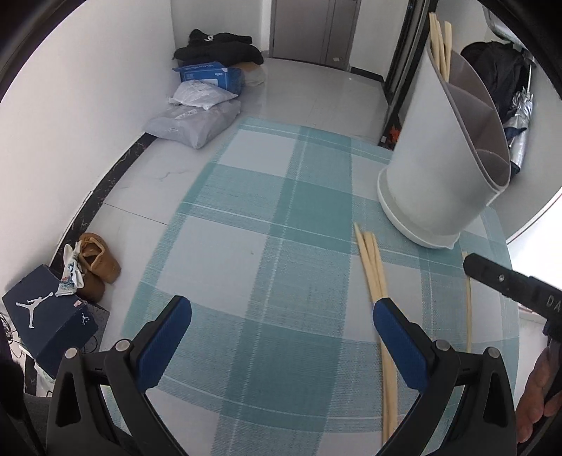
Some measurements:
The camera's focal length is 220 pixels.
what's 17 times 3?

17 times 3 is 51.

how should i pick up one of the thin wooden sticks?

pinch it gently near the middle

The holder seen at (431, 164) — depth, in inches? Leave out the unit.

4.9

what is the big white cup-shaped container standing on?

the checkered tablecloth

Estimate the distance that separates the loose chopsticks seen at (372, 267) and the blue box seen at (211, 75). (in inches) Leave out the unit.

48.0

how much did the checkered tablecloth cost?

i can't tell the price of the tablecloth from a photo.

